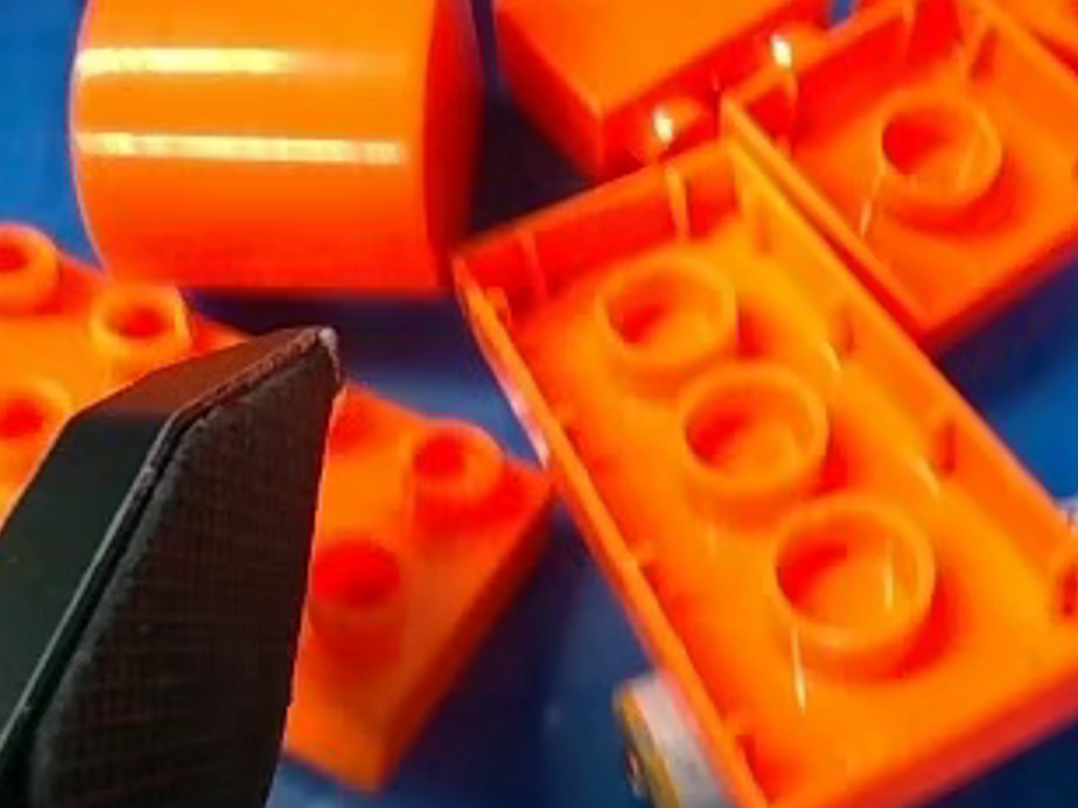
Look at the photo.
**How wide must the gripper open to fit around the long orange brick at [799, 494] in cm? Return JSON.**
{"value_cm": 3.1}

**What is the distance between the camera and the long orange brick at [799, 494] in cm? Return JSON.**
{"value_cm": 11.1}

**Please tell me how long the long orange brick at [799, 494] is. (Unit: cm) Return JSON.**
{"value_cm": 5.9}

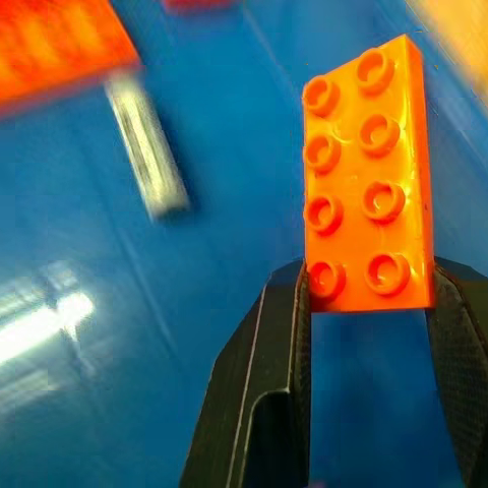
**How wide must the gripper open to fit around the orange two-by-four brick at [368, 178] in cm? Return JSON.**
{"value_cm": 3.0}

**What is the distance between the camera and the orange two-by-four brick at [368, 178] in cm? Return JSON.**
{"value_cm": 9.3}

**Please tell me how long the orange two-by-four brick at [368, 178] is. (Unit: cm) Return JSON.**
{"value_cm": 6.0}

